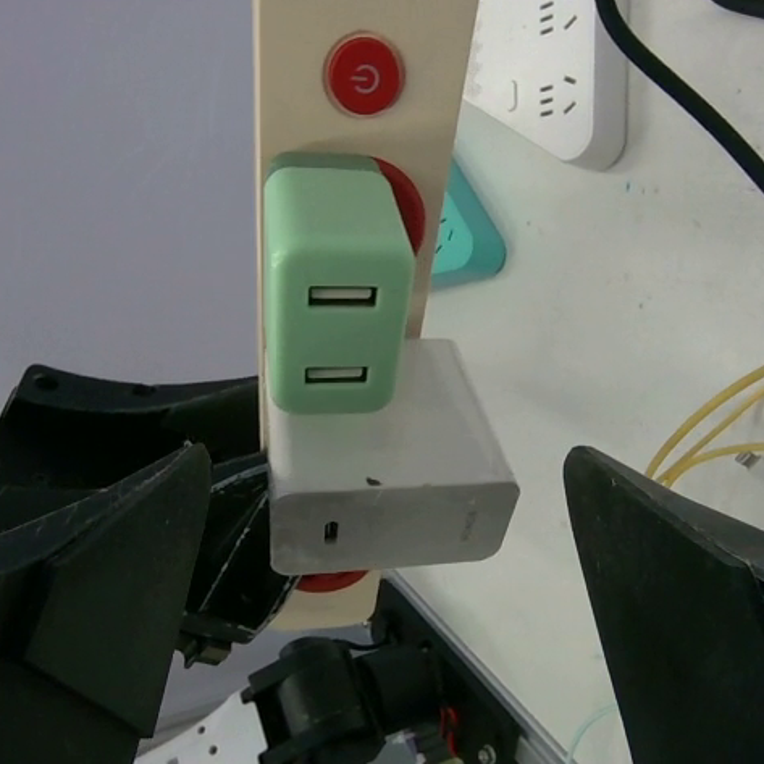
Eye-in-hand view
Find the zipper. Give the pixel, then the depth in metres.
No zipper in this image.
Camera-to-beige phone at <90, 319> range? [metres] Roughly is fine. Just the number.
Not found.
green plug visible?
Yep.
Point to a white plug, then give the depth in metres.
<388, 474>, 0.13 meters
